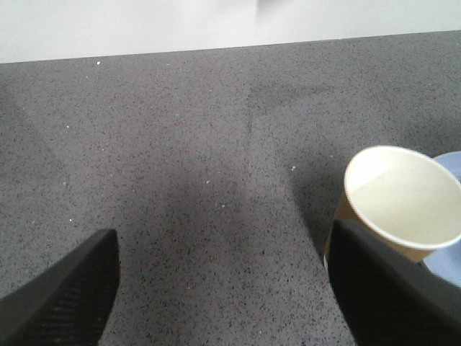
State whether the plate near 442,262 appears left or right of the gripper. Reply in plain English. That's right.
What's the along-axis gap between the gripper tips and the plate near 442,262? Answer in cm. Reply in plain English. 18.4 centimetres.
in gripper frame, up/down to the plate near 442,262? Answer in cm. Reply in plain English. Estimate: 15.2 centimetres down.
